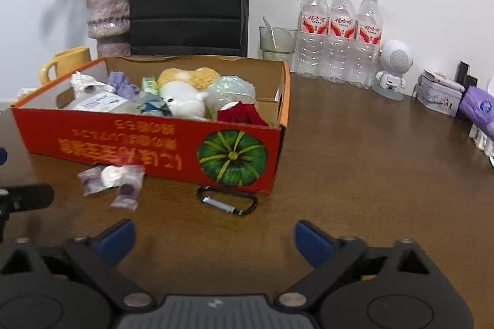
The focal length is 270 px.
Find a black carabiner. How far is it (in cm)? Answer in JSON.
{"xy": [204, 199], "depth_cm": 23.3}
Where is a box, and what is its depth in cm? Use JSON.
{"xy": [165, 144], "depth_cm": 23.1}
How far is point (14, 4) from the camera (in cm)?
67.2
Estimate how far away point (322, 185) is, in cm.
25.5
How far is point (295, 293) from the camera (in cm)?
5.9
